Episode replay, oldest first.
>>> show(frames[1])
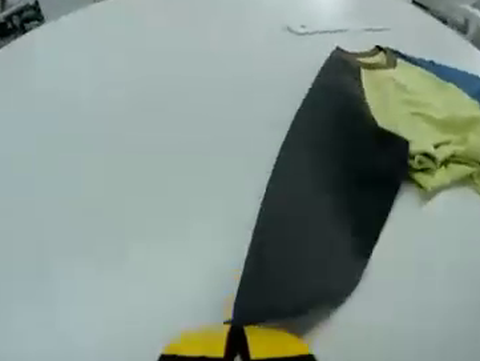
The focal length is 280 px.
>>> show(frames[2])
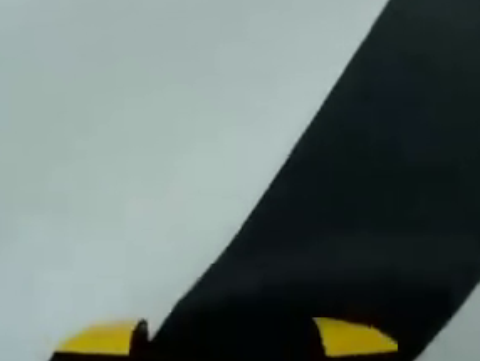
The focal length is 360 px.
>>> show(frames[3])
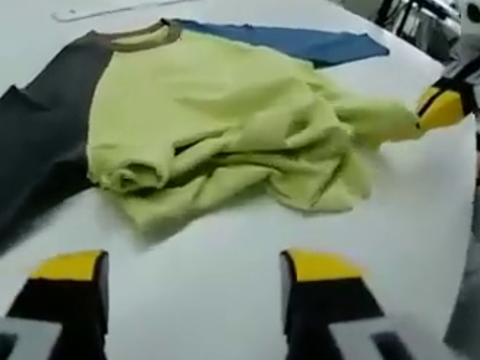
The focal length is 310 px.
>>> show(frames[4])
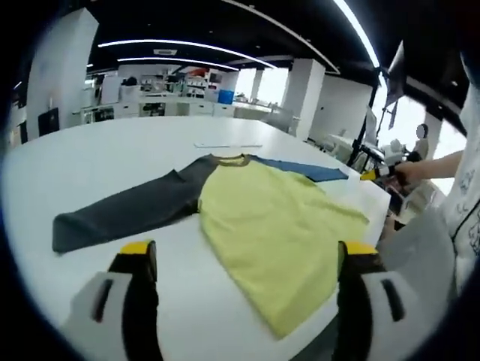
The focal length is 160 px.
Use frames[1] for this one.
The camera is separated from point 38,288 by 19.6cm.
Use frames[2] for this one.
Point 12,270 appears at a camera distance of 15.2cm.
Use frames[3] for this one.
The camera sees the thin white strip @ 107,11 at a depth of 40.4cm.
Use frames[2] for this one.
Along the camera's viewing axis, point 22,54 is 20.9cm out.
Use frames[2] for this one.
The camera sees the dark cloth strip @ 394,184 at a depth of 14.6cm.
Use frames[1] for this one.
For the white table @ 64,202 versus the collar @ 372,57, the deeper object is the collar.
